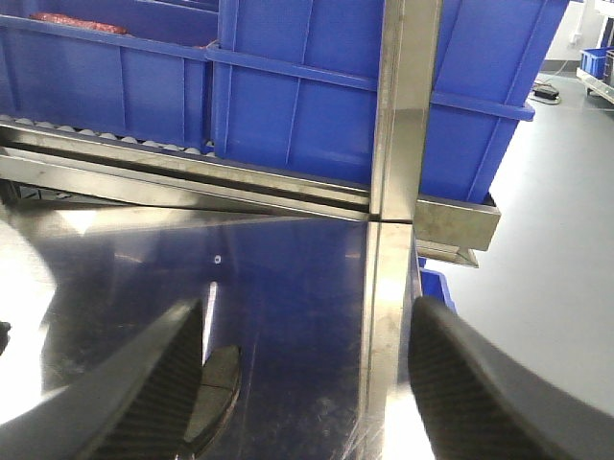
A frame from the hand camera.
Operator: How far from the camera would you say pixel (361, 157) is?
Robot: Looks like 74.9 cm.
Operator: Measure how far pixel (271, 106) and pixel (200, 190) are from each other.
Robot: Roughly 16.6 cm.
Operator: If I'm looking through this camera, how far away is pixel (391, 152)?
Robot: Approximately 63.3 cm.
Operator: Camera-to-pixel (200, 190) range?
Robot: That's 70.7 cm.
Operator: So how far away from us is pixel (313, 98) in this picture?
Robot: It's about 70.9 cm away.
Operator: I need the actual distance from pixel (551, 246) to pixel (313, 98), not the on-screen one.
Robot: Around 180.1 cm.
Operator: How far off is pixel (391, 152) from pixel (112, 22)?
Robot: roughly 76.2 cm
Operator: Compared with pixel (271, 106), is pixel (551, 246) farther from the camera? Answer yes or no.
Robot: Yes
